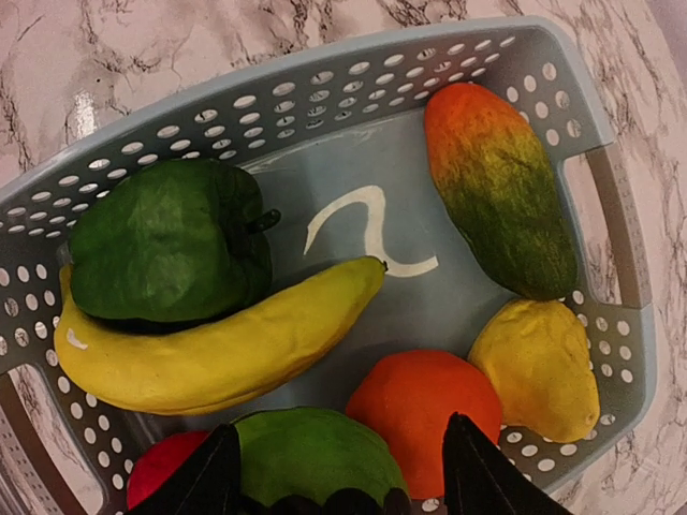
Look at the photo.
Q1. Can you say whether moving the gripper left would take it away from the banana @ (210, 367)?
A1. no

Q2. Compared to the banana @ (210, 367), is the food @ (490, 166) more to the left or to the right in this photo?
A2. right

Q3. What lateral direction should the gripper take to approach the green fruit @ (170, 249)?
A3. left

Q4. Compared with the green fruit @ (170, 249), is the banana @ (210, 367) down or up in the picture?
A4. down

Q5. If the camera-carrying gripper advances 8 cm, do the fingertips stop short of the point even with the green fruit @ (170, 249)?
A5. no

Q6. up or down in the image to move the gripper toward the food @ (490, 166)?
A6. up

